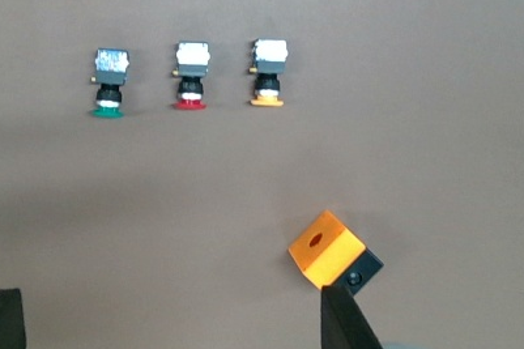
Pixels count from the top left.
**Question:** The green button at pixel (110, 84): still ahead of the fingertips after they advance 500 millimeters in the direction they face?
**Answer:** nope

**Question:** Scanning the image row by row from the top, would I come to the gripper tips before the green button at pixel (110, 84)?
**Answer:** Nope.

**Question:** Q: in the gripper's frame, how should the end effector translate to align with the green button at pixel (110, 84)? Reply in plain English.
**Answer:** 94 millimeters to the left and 43 millimeters up, then it's aligned.

